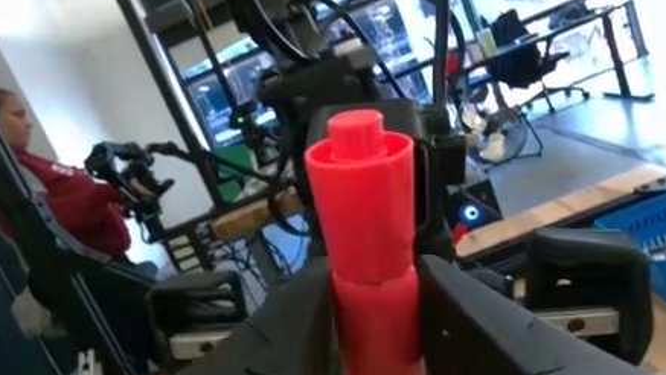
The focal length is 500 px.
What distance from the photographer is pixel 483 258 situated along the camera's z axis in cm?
60.7

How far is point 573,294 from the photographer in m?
0.186

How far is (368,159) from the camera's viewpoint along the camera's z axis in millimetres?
81

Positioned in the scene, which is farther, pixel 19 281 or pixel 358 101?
pixel 19 281

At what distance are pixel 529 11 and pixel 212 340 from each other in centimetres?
453.0

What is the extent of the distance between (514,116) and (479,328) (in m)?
3.882

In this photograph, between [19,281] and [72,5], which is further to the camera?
[72,5]

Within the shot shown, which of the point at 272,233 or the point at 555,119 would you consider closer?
the point at 272,233

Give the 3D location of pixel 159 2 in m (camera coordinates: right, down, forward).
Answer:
(-1.268, -1.352, 3.642)

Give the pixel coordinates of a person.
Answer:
(80, 214)

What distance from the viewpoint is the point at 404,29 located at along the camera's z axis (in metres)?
4.128

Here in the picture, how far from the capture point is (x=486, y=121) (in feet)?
12.112

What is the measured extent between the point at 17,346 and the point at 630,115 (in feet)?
13.821

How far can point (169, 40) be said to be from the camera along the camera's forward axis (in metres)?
3.875

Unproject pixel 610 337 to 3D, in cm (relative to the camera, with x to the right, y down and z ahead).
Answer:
(10.1, 5.5, 17.8)

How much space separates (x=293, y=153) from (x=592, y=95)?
4.702 metres

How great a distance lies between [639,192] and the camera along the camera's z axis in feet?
1.935

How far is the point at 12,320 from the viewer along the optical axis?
272.7 cm
